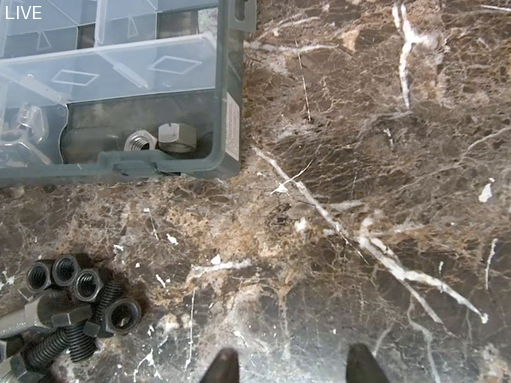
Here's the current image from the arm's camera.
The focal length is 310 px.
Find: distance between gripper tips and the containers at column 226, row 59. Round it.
It measures 6 inches.
